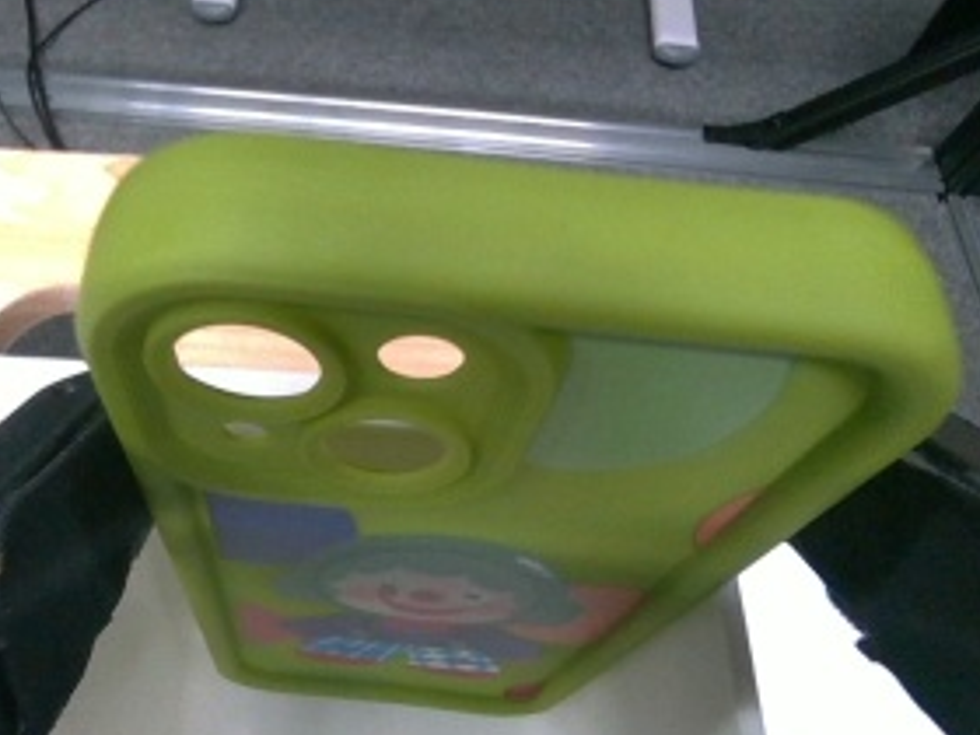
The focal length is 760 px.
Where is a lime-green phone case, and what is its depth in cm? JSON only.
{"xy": [614, 362], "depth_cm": 5.9}
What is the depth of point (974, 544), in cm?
6.9
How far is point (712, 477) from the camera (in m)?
0.072
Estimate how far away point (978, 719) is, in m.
0.071
